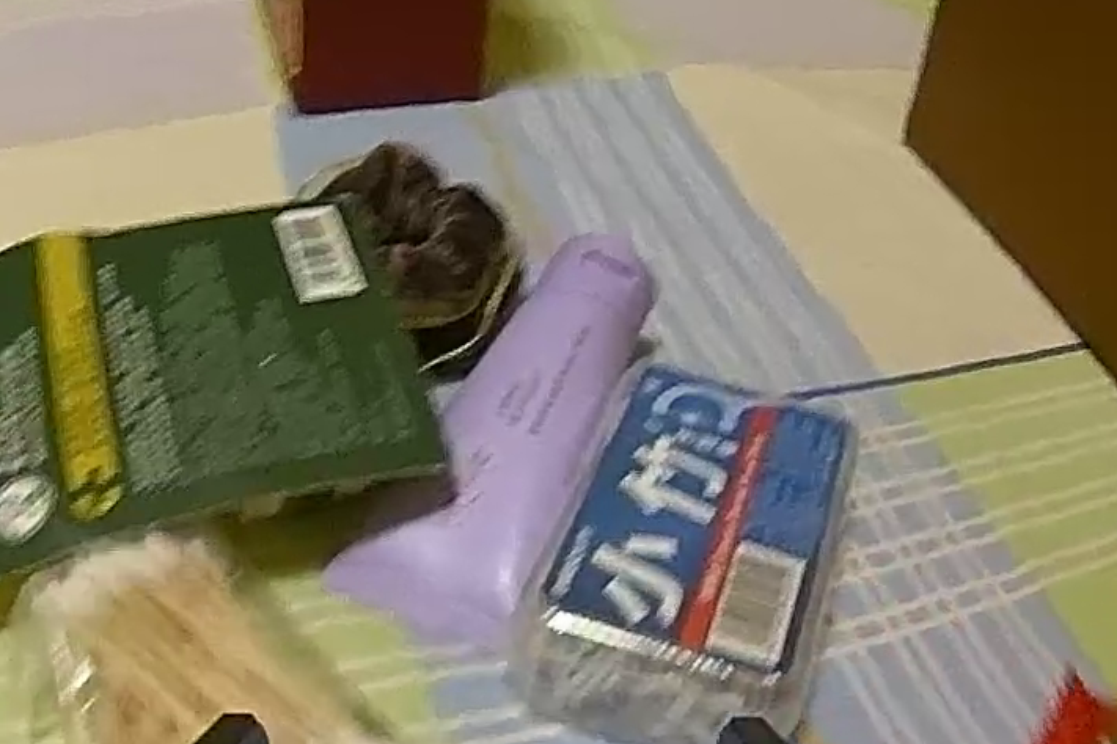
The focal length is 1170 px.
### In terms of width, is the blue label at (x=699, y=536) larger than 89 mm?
no

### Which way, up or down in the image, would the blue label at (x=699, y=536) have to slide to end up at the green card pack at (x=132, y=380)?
up

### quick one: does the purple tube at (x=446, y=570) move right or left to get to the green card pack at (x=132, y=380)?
left

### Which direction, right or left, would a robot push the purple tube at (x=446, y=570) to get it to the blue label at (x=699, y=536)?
right

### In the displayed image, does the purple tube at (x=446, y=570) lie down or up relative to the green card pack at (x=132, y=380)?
down

